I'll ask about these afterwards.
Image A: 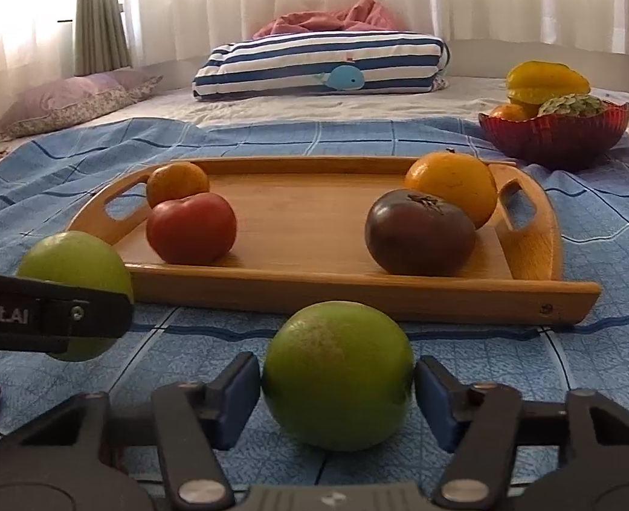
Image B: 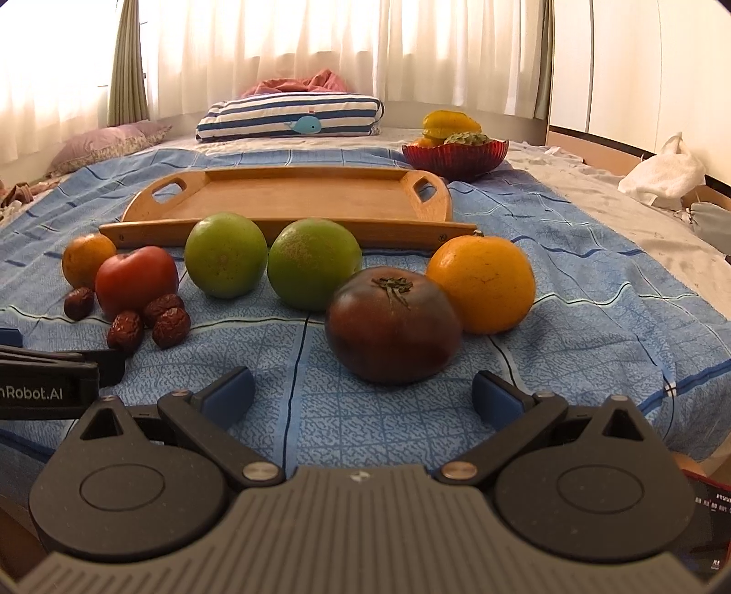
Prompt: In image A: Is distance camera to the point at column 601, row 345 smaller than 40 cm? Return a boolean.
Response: true

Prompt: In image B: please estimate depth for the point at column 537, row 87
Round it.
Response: Looks like 147 cm.

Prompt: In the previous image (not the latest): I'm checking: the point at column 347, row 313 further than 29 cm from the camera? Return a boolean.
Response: false

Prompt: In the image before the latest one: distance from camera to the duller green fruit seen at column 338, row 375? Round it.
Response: Its depth is about 12 cm.

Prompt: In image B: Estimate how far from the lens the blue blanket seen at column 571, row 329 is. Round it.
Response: 18 cm, roughly.

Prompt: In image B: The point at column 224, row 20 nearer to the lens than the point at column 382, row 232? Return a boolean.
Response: false

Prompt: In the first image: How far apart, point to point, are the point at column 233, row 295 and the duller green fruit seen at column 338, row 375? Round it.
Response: roughly 14 cm

